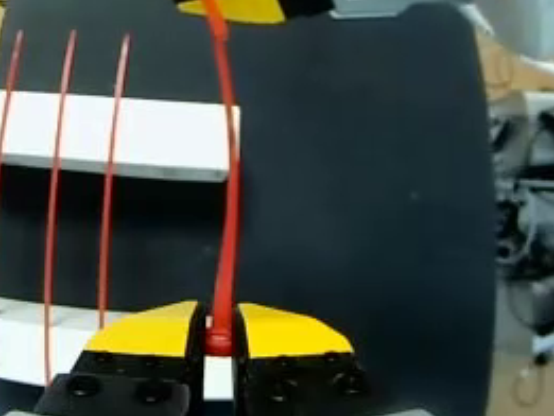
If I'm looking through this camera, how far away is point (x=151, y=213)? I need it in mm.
503 millimetres.

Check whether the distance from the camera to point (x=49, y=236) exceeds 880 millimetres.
No.

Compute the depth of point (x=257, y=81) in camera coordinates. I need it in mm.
537 millimetres.

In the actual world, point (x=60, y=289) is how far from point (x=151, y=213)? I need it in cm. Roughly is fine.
14 centimetres.

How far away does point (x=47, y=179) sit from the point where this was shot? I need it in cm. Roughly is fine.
47 centimetres.

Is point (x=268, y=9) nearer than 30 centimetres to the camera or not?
Yes.

